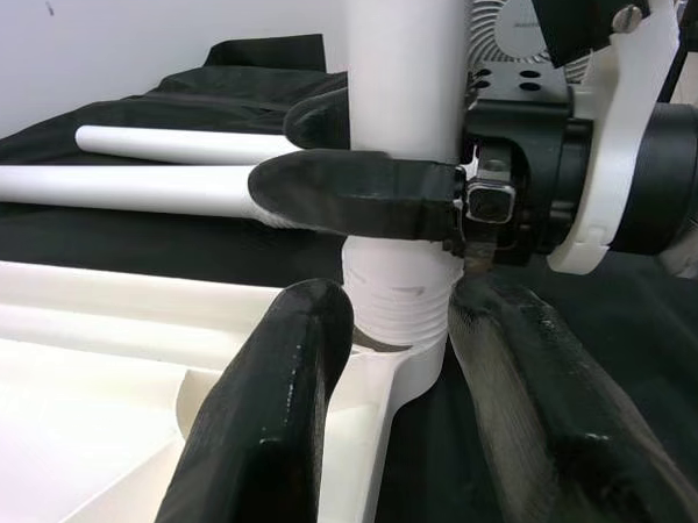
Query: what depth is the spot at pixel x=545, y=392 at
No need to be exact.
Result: 0.06 m
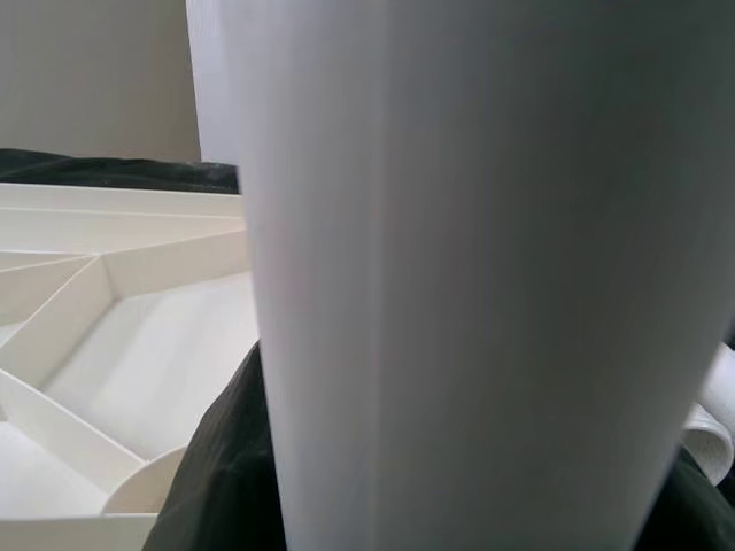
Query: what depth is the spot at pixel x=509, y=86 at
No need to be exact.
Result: 0.04 m
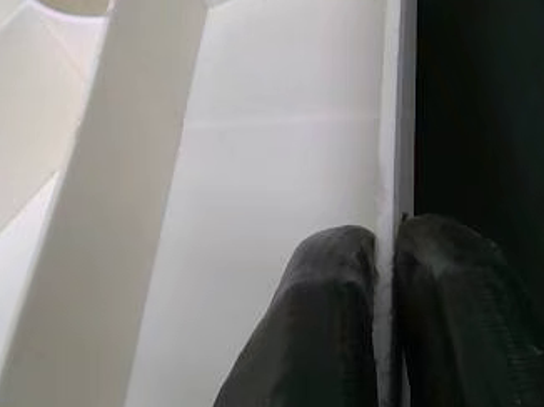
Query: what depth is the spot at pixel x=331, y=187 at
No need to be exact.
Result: 0.14 m
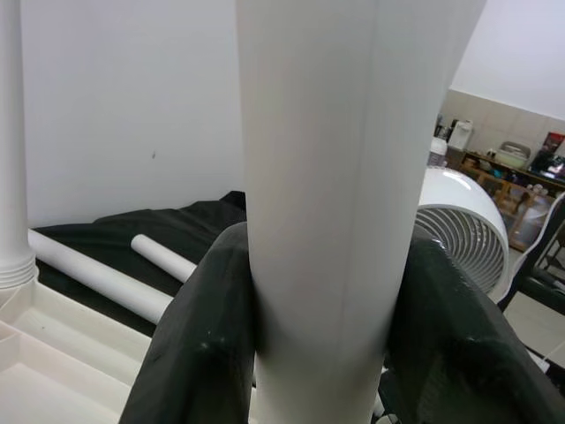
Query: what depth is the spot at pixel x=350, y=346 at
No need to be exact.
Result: 0.07 m
